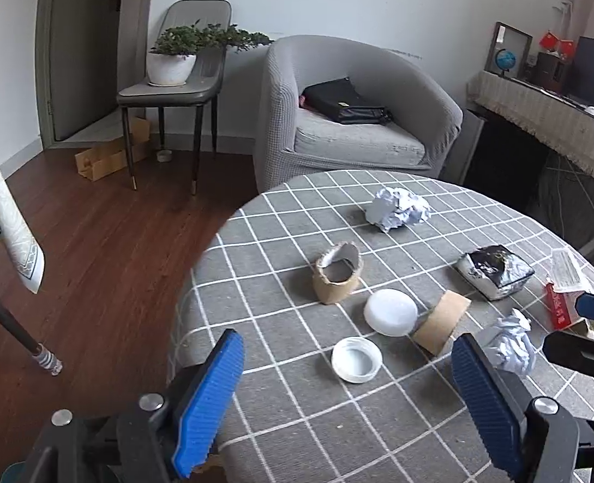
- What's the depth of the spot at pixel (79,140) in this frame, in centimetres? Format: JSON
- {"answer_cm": 184.9}
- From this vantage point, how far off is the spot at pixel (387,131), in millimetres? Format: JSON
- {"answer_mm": 1183}
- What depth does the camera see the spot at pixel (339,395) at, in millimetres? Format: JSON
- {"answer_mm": 185}
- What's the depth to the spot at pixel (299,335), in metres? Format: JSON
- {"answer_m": 0.221}
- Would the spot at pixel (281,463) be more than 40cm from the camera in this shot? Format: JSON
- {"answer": false}
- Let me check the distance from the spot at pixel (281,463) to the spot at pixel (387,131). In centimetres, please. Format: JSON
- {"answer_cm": 121.3}
